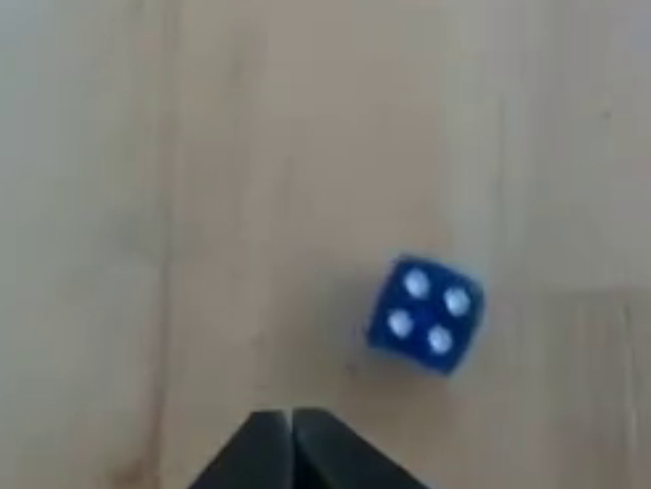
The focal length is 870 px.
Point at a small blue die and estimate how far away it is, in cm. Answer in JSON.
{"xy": [429, 314], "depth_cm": 12.3}
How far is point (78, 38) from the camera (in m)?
0.14
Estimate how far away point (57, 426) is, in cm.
13.8
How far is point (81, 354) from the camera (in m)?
0.14
